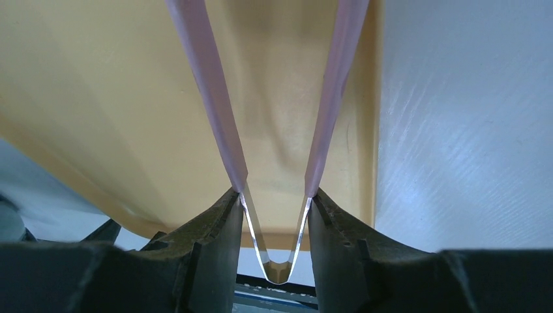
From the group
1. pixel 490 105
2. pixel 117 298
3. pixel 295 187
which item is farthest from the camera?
pixel 295 187

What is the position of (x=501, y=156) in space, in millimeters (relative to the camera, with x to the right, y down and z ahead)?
(113, 0, 141)

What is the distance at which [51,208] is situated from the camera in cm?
29.1

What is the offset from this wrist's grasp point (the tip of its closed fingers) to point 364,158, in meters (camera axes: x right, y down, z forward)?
(0.049, -0.016, 0.007)

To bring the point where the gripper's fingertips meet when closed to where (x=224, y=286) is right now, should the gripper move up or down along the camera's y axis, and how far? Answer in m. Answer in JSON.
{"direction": "down", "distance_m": 0.025}

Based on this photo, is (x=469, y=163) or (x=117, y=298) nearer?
(x=117, y=298)

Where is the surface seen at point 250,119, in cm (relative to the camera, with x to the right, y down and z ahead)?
(-1.5, -1.9, 14.7)

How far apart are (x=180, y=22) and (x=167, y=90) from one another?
0.146 ft

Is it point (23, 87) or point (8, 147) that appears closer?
point (23, 87)

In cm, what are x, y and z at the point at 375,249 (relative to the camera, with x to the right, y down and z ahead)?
(2.4, 2.3, 6.9)

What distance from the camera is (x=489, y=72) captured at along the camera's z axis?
108 mm

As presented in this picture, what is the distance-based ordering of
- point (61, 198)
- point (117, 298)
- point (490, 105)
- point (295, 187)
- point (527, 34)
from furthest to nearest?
1. point (61, 198)
2. point (295, 187)
3. point (490, 105)
4. point (527, 34)
5. point (117, 298)

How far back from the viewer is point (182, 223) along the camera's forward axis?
26.8 centimetres

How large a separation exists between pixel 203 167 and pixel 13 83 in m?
0.112

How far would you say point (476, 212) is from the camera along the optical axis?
0.600 ft

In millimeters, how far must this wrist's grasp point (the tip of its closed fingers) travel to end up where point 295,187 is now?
43

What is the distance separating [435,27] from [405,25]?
0.010m

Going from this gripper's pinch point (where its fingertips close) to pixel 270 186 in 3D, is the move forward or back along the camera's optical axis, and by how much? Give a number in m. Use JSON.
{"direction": "forward", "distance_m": 0.044}

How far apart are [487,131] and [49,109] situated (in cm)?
23.8

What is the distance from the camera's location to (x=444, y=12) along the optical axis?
94mm

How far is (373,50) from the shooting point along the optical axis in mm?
107

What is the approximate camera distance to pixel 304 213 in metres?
0.207

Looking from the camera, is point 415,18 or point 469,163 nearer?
point 415,18

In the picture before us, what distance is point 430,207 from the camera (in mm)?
185

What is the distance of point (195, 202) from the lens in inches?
9.03

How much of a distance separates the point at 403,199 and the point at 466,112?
0.249 ft

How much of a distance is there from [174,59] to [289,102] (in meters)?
0.055
